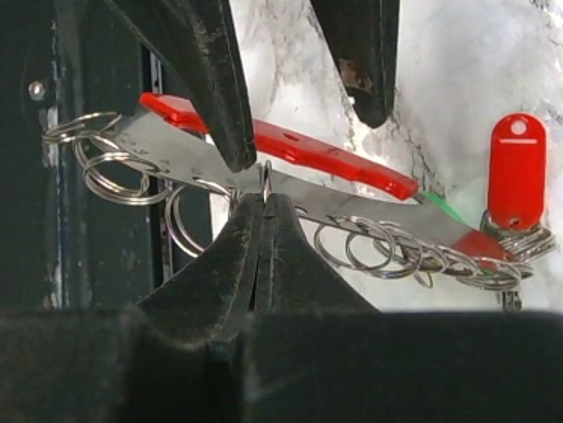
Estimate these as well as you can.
Q1. Give me the longest visible dimension of the red-tagged key at pixel x=519, y=150. Report lengths in cm.
A1. I'd put the red-tagged key at pixel x=519, y=150 at 4.8 centimeters.

Q2. open gripper how much for the red-tagged key at pixel x=519, y=150 (cm)?
A2. About 2.2 centimeters, judging by the image.

Q3. For this image, determine the depth of the red-tagged key at pixel x=519, y=150. Report lengths in cm.
A3. Its depth is about 24.3 centimeters.

